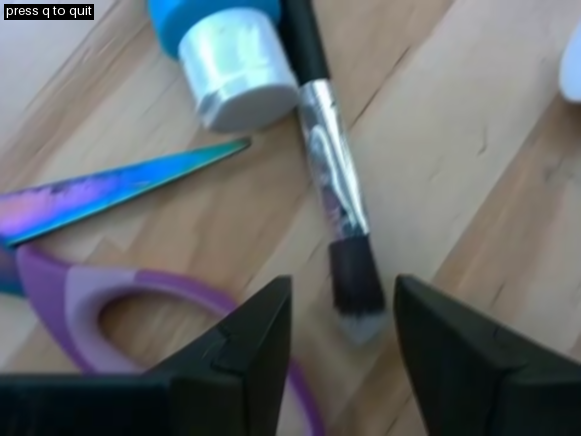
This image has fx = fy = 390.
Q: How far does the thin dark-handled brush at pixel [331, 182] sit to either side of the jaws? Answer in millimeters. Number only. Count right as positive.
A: -4
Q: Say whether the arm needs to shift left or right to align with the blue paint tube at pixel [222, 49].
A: left
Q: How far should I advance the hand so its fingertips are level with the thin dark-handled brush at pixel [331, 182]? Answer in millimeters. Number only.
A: 13
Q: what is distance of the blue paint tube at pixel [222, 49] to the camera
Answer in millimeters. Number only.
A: 92
